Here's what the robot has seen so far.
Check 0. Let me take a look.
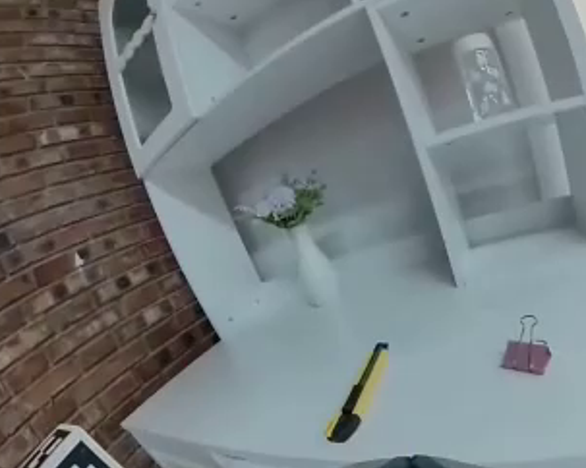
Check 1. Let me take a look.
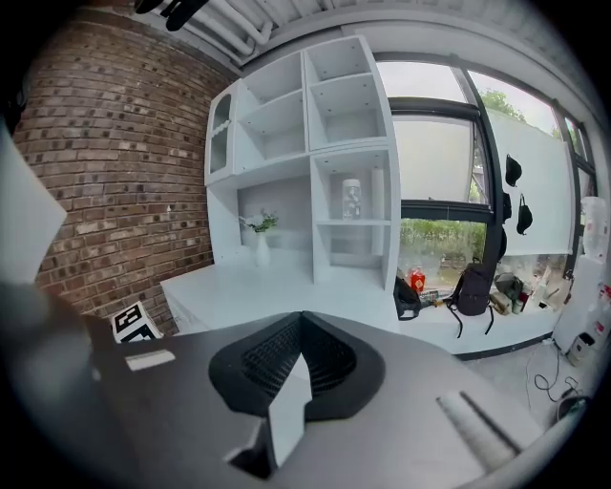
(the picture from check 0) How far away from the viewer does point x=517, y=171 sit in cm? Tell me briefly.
The range from the camera to point x=517, y=171 is 59.2 cm.

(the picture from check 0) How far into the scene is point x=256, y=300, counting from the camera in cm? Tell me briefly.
Point x=256, y=300 has a depth from the camera of 100.8 cm.

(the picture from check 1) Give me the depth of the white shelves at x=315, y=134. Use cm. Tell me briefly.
From the lens, the white shelves at x=315, y=134 is about 48.6 cm away.

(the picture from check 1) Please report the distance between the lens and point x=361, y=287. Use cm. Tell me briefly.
From the lens, point x=361, y=287 is about 50.5 cm away.

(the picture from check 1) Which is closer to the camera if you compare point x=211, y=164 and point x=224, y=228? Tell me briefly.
Between point x=211, y=164 and point x=224, y=228, the one more in the foreground is point x=211, y=164.

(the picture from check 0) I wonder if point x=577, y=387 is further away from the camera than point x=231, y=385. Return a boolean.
False

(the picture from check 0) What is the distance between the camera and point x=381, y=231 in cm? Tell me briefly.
Point x=381, y=231 is at a depth of 83.2 cm.

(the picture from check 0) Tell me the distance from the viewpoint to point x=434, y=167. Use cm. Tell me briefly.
Relative to the camera, point x=434, y=167 sits at a depth of 44.2 cm.

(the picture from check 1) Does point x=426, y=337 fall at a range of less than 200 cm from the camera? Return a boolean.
True

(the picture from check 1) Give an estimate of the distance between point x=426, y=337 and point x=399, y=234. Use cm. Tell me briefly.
Taking depth into account, point x=426, y=337 and point x=399, y=234 are 85.1 cm apart.

